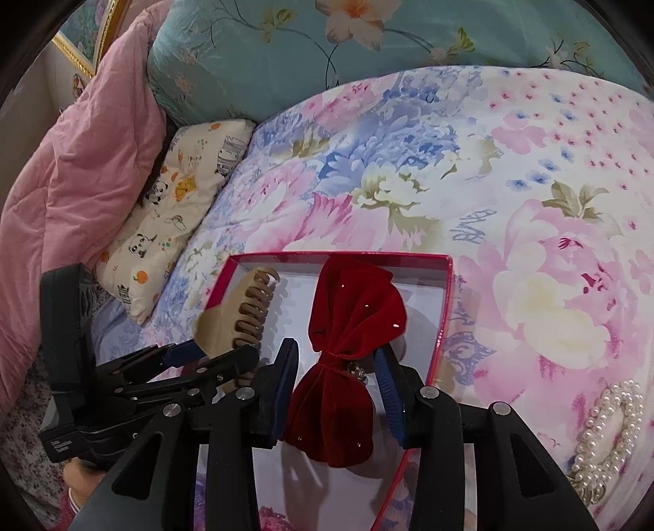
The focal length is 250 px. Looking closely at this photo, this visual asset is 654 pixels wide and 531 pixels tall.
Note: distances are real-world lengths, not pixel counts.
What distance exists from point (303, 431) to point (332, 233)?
15.4 cm

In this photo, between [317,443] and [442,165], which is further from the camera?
[442,165]

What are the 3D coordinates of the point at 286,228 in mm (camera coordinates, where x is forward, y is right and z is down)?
(253, -47, -53)

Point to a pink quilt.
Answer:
(73, 163)

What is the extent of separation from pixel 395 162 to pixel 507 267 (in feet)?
0.461

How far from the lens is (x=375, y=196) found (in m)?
0.206

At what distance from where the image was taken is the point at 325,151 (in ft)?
0.914

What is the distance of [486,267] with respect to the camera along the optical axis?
5.32 inches

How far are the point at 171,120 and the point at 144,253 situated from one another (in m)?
0.368

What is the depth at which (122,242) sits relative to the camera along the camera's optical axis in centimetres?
38.2

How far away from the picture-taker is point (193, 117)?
17.38 inches

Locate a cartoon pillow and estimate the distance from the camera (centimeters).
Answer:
(175, 220), 40.2 centimeters

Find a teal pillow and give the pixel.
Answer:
(328,53)

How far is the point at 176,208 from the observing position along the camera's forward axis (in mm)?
415

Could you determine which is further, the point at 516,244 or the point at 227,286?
the point at 227,286

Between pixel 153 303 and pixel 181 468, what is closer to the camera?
pixel 181 468

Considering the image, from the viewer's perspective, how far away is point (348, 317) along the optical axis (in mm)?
144

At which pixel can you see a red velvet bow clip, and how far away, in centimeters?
(348, 356), 13.2 centimeters

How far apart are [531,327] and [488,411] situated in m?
0.070

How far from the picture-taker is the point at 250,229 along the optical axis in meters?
0.294

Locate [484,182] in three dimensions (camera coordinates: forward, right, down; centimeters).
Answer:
(15.8, 11.7, -7.5)
